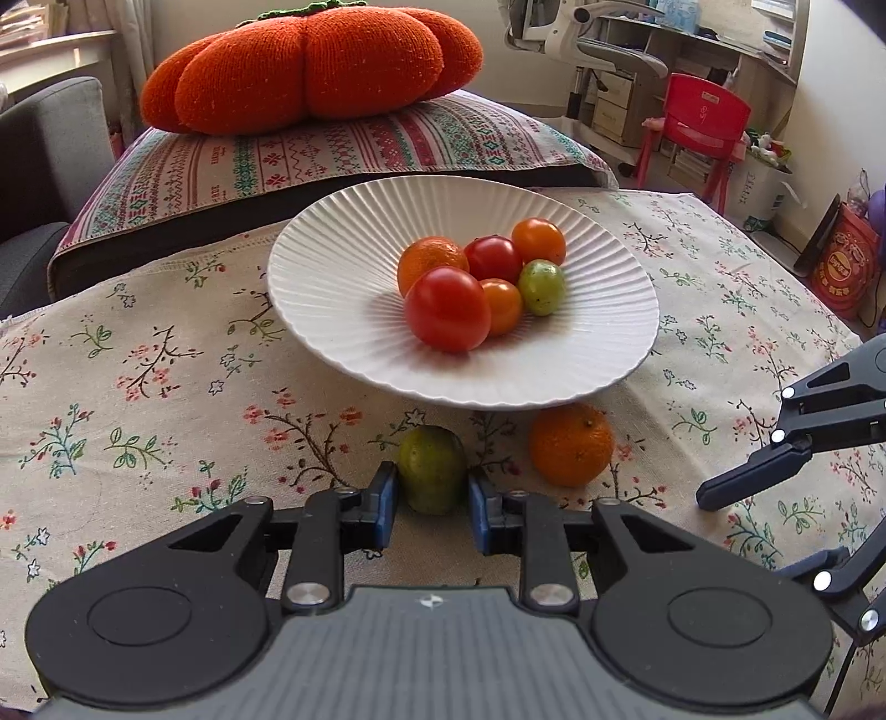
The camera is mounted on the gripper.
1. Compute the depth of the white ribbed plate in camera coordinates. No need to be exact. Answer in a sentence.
The distance between the lens and the white ribbed plate is 22 centimeters.
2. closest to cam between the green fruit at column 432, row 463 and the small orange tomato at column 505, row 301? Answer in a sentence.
Of the green fruit at column 432, row 463 and the small orange tomato at column 505, row 301, nearest the camera position is the green fruit.
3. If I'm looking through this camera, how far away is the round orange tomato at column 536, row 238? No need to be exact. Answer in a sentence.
The camera is separated from the round orange tomato at column 536, row 238 by 23 centimeters.
